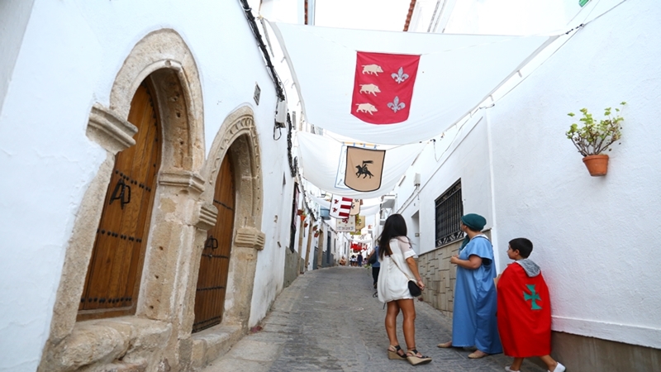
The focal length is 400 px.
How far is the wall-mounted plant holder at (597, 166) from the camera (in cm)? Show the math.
Endpoints: (582, 160), (608, 160)
True size ≈ 18.4 cm
Size in the image = 608 − 582 = 26 px
Distance from the camera = focal length × true size / size in the image = 400 × 18.4 / 26 = 283.1 cm
